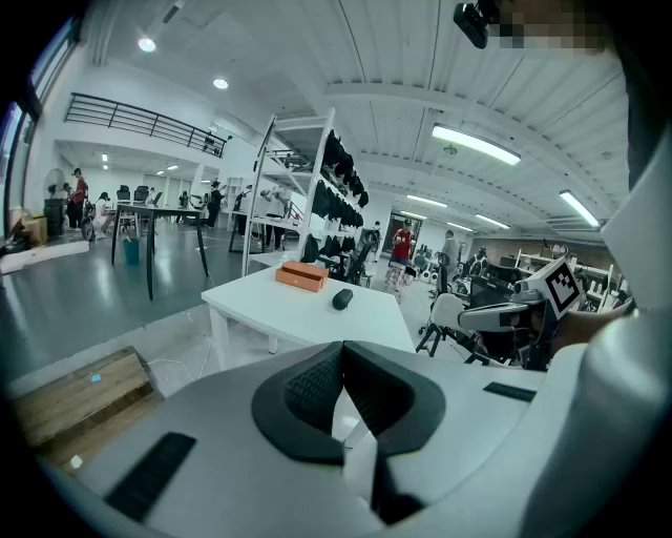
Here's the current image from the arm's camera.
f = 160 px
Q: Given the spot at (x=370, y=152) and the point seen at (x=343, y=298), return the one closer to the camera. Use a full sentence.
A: In the comparison between the spot at (x=370, y=152) and the point seen at (x=343, y=298), the closer to the camera is the point seen at (x=343, y=298).
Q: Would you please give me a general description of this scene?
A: This is a wide-angle view of a large, bright indoor workspace with a white ceiling and long strip lights. A white table stands in front of the gripper, with shelving behind it. Several people, along with more tables and equipment, can be seen in the background.
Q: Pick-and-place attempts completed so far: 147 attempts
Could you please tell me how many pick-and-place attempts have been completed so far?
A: So far, 147 attempts have been completed.
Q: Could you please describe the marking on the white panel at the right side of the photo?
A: It has a black-and-white square marker with a blocky, pixel-like pattern.
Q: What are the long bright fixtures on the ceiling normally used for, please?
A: Lighting the room
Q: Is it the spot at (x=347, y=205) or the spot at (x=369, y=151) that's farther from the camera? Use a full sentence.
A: Ranking the spot at (x=347, y=205) and the spot at (x=369, y=151) by depth, the farther comes out as the spot at (x=369, y=151).
